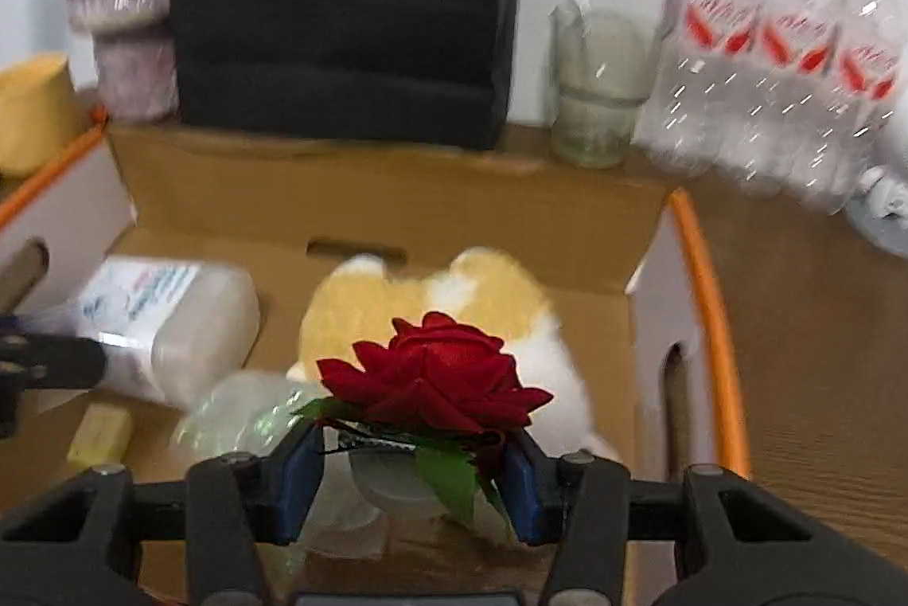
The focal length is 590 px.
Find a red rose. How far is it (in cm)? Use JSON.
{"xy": [444, 377], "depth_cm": 12.5}
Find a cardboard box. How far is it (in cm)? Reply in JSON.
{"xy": [616, 251], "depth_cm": 29.8}
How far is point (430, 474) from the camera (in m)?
0.120
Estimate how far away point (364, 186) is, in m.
0.309
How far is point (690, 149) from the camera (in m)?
0.431
